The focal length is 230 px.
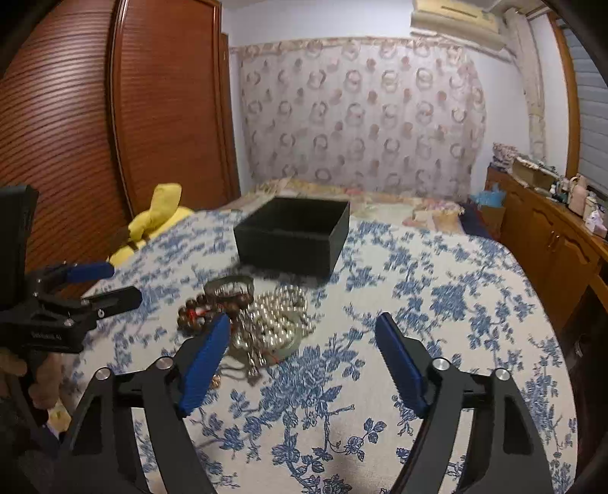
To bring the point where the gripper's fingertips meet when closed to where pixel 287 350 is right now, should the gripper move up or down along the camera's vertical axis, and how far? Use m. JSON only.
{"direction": "down", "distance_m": 0.045}

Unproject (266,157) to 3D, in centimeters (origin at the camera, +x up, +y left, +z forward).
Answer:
(99.3, 36.0, 219.8)

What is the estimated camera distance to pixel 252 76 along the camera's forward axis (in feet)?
5.77

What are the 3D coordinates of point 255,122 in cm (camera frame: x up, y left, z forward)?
(132.9, 46.4, 202.2)

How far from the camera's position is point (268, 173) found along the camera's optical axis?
228.6 centimetres

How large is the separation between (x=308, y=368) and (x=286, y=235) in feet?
0.48

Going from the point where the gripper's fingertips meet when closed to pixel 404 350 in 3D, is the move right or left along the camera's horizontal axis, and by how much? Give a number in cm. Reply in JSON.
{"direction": "right", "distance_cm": 3.9}

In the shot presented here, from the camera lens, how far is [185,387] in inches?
2.43

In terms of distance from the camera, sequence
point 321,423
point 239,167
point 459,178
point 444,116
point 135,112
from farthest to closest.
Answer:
point 239,167 → point 459,178 → point 444,116 → point 135,112 → point 321,423

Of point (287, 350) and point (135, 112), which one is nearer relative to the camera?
point (287, 350)

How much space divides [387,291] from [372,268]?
0.05 meters

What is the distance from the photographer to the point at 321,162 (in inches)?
81.75

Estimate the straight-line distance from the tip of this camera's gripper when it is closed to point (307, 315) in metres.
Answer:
0.11

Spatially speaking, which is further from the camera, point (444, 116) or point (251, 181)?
point (251, 181)

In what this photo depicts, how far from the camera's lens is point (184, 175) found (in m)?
1.02

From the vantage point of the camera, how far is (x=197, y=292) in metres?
0.27

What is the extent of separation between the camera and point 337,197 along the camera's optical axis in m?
1.36

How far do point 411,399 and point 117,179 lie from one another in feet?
3.46

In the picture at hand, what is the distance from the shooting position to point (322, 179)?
2.16 meters

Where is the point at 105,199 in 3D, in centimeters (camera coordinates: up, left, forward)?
(22.1, 76.1, 64.6)

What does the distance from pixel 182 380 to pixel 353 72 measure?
2256 mm

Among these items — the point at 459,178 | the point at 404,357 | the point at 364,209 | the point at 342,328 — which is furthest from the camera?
the point at 459,178

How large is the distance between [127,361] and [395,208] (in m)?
1.29

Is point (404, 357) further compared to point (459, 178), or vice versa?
point (459, 178)

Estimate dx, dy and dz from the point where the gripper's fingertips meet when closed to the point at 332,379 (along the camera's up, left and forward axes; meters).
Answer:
(-0.064, -0.023, 0.044)

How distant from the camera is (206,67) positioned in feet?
2.99

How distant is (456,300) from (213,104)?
144.8 centimetres
